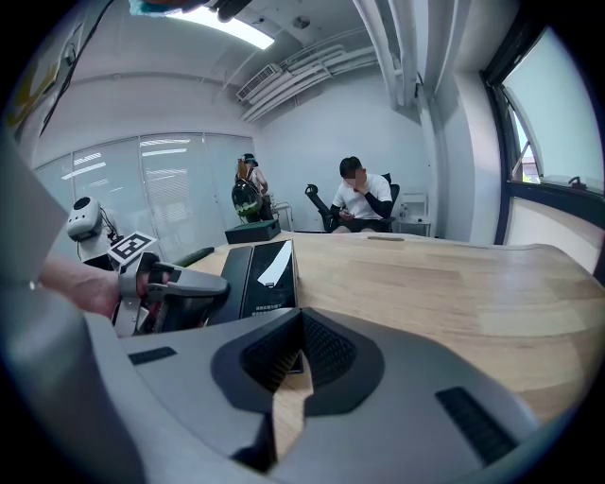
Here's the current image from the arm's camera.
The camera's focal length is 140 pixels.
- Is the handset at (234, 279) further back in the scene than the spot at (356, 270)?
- No.
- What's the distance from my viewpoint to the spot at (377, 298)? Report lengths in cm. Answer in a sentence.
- The camera sees the spot at (377, 298) at a depth of 20.2 cm.
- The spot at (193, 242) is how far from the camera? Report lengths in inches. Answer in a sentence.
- The spot at (193, 242) sits 85.1 in from the camera.
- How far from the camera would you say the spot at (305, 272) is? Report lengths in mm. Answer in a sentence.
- The estimated depth of the spot at (305, 272) from the camera is 313 mm.
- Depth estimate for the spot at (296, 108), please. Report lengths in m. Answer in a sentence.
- From the viewpoint of this photo, the spot at (296, 108) is 2.170 m away.
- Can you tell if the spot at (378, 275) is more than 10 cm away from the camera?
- Yes.
